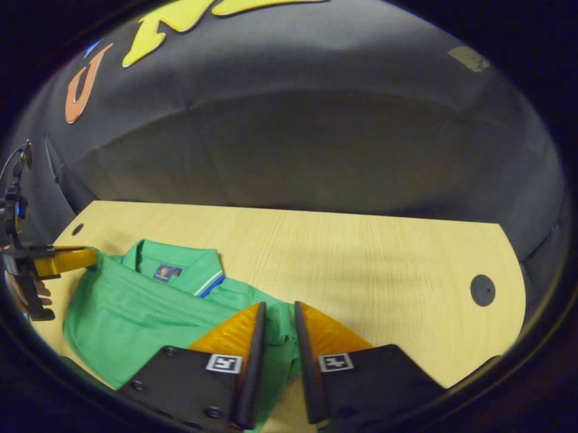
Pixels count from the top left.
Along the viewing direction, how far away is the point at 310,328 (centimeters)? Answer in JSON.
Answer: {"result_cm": 10}
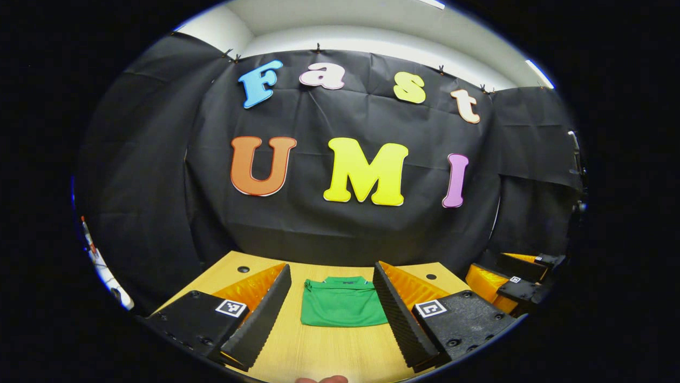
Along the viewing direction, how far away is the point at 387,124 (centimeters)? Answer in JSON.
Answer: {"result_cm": 63}
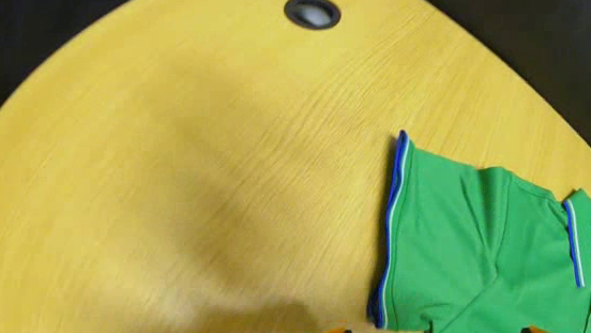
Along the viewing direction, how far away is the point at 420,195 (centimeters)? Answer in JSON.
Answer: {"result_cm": 23}
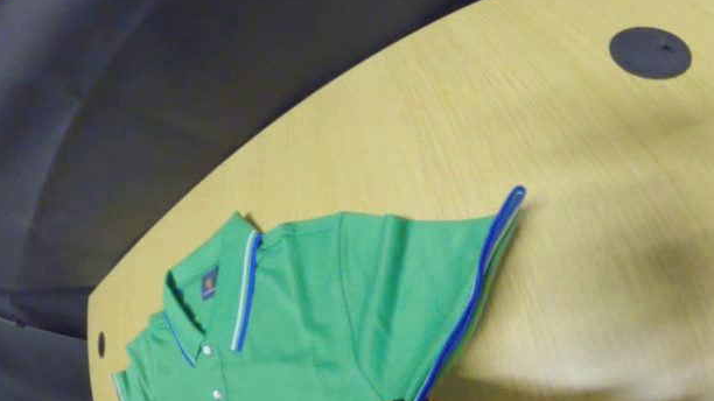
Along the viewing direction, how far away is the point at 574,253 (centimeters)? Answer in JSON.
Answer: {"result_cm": 15}
